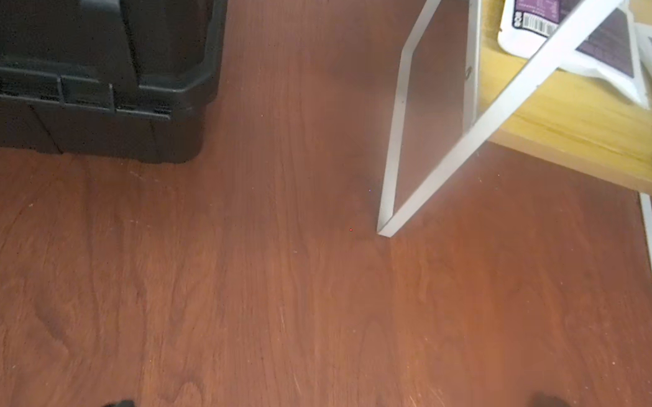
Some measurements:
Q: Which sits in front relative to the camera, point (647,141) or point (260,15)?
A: point (647,141)
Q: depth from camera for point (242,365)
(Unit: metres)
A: 0.299
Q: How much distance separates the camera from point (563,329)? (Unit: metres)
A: 0.364
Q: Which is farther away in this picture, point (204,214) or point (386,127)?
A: point (386,127)
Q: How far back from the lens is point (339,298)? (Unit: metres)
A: 0.330
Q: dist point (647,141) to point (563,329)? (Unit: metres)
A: 0.188
